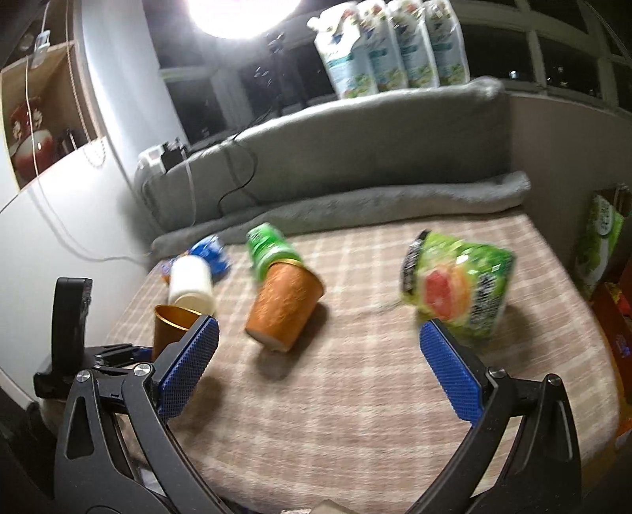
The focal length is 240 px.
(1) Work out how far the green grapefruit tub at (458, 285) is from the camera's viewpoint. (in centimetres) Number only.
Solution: 16.5
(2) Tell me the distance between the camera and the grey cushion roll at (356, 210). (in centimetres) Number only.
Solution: 38.4
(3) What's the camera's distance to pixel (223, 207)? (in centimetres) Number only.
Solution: 48.7
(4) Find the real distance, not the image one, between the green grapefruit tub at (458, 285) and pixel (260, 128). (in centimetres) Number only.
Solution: 38.9
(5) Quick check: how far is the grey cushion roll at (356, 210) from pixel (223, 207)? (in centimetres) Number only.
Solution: 28.3
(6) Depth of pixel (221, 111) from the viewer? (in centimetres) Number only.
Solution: 98.6
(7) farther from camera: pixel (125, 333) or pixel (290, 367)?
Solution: pixel (125, 333)
